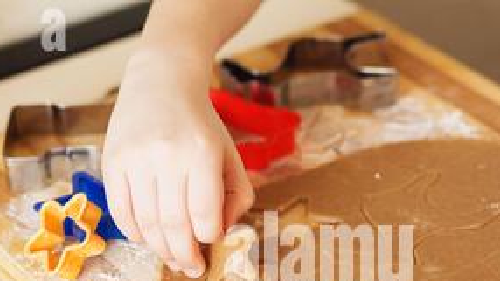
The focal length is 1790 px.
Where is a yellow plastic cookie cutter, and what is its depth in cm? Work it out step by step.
Pixel: (56, 236)
Edges: (51, 273), (84, 194)
Apparent size = sqrt((84 - 51)**2 + (273 - 194)**2) = 86 px
Actual size ~ 4.9 cm
Distance from the camera = focal length * actual size / apparent size = 1790 * 4.9 / 86 = 102.0 cm
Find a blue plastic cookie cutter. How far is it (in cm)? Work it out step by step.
Pixel: (97, 199)
Edges: (72, 175), (121, 239)
Apparent size = sqrt((121 - 72)**2 + (239 - 175)**2) = 81 px
Actual size ~ 4.8 cm
Distance from the camera = focal length * actual size / apparent size = 1790 * 4.8 / 81 = 106.1 cm
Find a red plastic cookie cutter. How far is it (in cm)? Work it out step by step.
Pixel: (259, 126)
Edges: (210, 91), (292, 152)
Apparent size = sqrt((292 - 210)**2 + (152 - 91)**2) = 102 px
Actual size ~ 6.5 cm
Distance from the camera = focal length * actual size / apparent size = 1790 * 6.5 / 102 = 114.1 cm
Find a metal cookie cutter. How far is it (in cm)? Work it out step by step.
Pixel: (320, 74)
Edges: (221, 81), (395, 70)
Apparent size = sqrt((395 - 221)**2 + (81 - 70)**2) = 174 px
Actual size ~ 11.6 cm
Distance from the camera = focal length * actual size / apparent size = 1790 * 11.6 / 174 = 119.3 cm
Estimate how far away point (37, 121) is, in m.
1.13
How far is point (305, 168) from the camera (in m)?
1.11
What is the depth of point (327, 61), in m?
1.20
